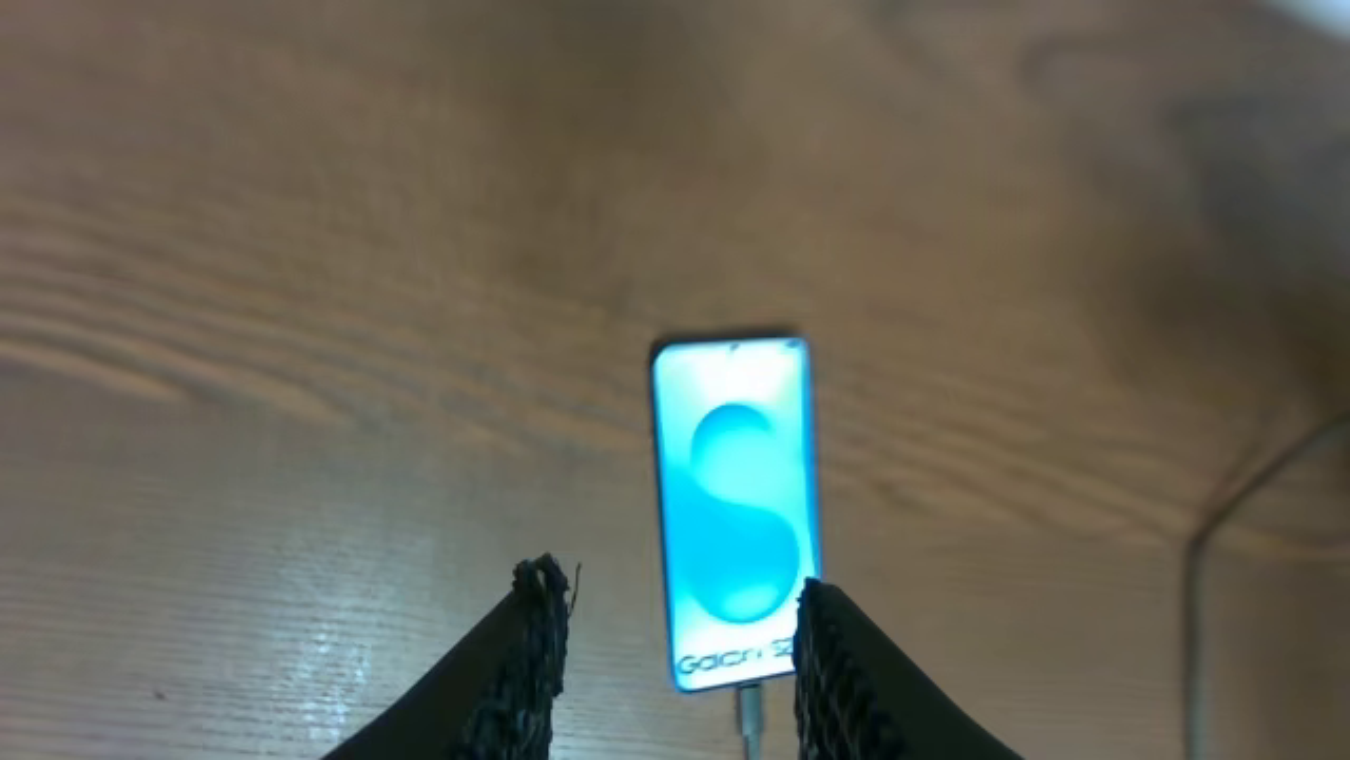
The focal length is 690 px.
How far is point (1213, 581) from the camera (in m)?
0.410
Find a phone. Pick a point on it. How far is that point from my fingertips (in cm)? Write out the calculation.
Where the fingertips would meet: at (673, 623), depth: about 9.5 cm
Phone: at (728, 381), depth: about 31.5 cm
Forward = object depth - fingertip depth = 31.5 - 9.5 = 22.0 cm
Right of the fingertips: about 2.3 cm
Down from the fingertips: about -3.4 cm
Distance = sqrt(forward^2 + right^2 + down^2) = sqrt(22.0^2 + 2.3^2 + (-3.4)^2) = 22.4 cm
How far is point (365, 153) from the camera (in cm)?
28.0
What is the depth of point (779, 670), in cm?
32.2
